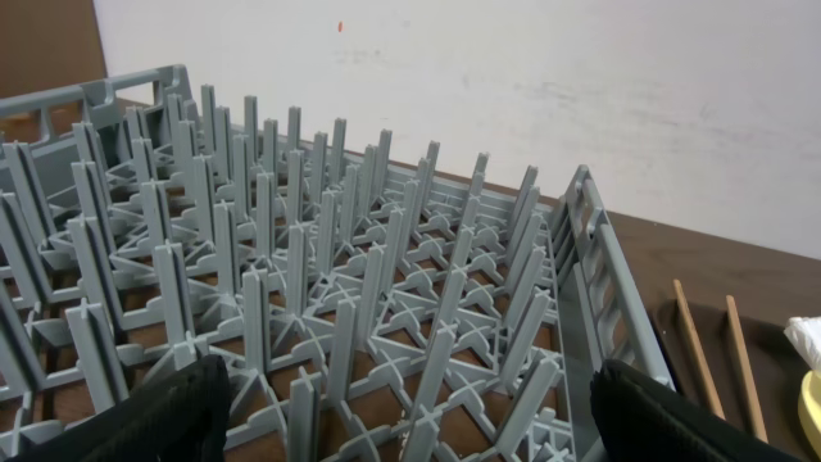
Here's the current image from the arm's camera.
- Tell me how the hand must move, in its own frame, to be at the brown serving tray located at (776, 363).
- right by 33.2 centimeters; down by 20.2 centimeters; forward by 21.6 centimeters
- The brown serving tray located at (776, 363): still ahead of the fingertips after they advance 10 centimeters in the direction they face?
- yes
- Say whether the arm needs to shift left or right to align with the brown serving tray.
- right
